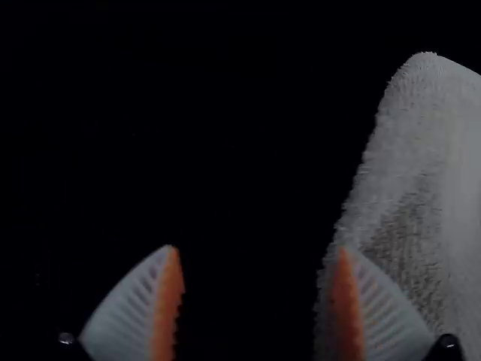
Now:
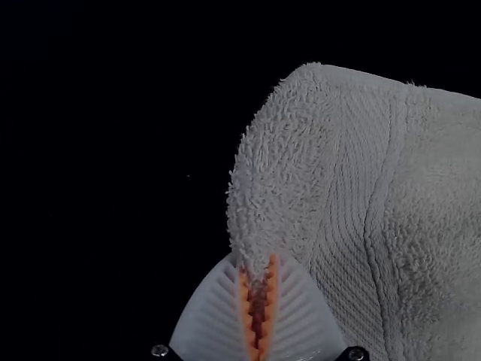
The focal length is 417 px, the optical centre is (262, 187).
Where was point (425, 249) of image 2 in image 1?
out of view
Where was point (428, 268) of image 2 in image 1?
out of view
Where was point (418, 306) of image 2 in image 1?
out of view
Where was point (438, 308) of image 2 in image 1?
out of view
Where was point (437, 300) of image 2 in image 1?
out of view
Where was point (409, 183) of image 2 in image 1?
out of view
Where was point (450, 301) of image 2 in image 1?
out of view
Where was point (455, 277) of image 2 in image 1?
out of view
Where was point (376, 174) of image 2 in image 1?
out of view
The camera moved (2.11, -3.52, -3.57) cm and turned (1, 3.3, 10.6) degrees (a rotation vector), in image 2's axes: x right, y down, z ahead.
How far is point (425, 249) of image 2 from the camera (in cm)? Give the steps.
Same point in image 1: out of view, so can't triangulate
Depth by eye ≈ 15.0 cm
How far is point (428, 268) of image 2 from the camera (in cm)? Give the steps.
Same point in image 1: out of view, so can't triangulate
Depth by eye ≈ 14.8 cm
